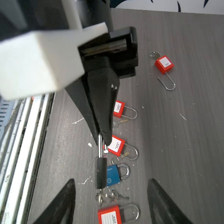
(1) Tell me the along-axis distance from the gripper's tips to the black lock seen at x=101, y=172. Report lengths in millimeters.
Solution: 29
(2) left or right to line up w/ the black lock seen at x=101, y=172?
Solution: left
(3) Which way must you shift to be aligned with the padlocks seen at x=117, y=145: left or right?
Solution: right
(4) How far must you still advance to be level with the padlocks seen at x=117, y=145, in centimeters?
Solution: 17.8
